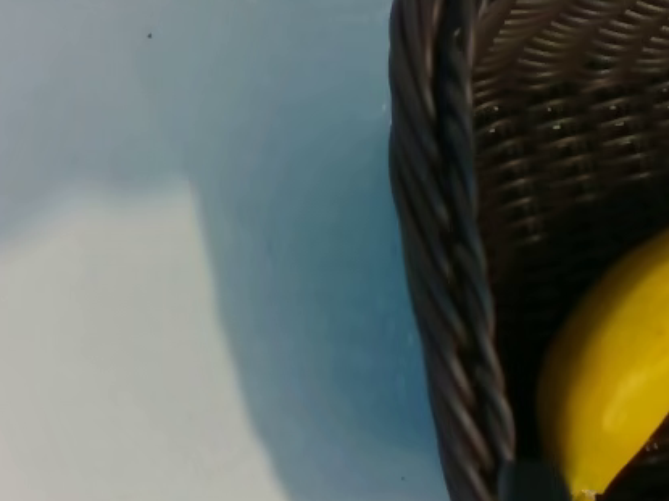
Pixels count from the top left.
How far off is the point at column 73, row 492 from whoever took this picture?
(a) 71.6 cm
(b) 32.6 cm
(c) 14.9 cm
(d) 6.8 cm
(c) 14.9 cm
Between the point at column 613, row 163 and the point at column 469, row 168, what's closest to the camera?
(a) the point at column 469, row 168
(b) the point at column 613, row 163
(a) the point at column 469, row 168
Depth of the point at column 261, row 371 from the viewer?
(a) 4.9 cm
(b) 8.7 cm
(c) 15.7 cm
(c) 15.7 cm
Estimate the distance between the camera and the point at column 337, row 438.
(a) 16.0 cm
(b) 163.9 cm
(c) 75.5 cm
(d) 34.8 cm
(a) 16.0 cm
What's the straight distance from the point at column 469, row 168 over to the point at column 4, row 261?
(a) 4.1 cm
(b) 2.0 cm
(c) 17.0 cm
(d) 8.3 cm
(d) 8.3 cm
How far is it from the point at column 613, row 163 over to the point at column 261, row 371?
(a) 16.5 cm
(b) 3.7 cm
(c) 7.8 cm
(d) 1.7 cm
(c) 7.8 cm
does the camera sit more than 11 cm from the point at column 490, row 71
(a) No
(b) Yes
(b) Yes
